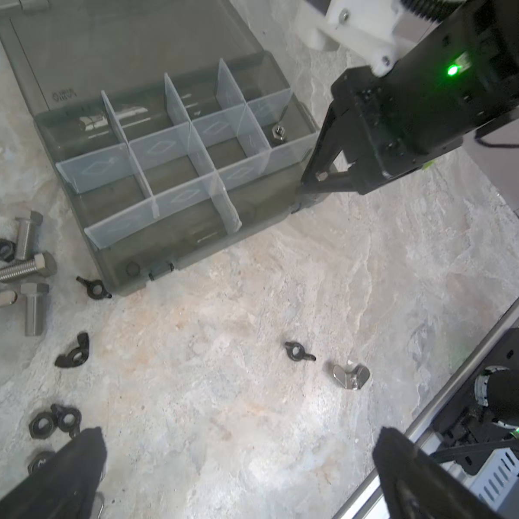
(1) If the camera turned toward the black hex nut seen at (1, 249) and badly overshot, from which edge of the view would the black hex nut seen at (1, 249) leave, left or right?
Solution: right
(2) Imagine arms parked at each side of the frame. Which arm, right or left, would need to stretch less to reach the screw seen at (30, 219)?
Solution: left
